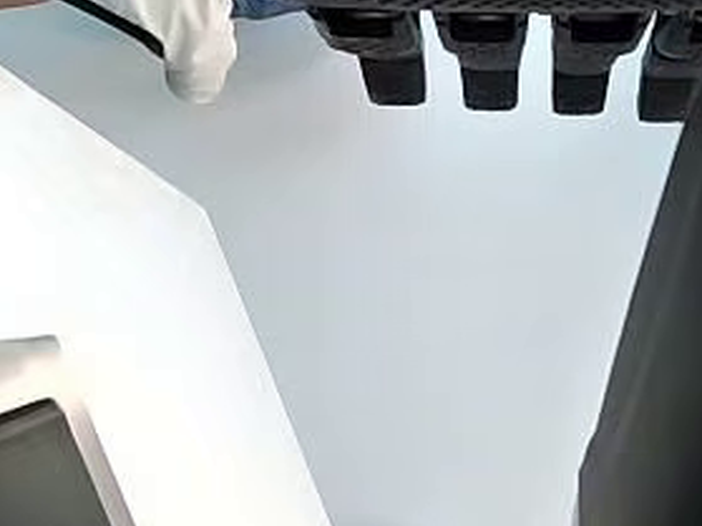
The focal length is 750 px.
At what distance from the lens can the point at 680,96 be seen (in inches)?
4.56

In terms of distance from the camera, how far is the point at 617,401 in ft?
0.216

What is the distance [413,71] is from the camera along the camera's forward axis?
13.9 cm

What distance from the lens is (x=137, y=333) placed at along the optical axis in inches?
21.33

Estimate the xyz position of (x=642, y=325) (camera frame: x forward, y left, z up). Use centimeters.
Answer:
(6.2, -2.5, -0.6)

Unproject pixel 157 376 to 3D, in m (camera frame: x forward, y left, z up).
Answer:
(0.547, 0.123, -0.074)

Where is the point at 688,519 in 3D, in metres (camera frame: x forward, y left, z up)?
(0.055, -0.026, -0.020)

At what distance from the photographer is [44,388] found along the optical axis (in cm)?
35.6

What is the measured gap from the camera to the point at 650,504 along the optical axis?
5.8 cm

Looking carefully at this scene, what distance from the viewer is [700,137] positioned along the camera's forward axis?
2.14 inches

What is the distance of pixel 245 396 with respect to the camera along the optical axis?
2.673 feet

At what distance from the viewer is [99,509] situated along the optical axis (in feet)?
1.160
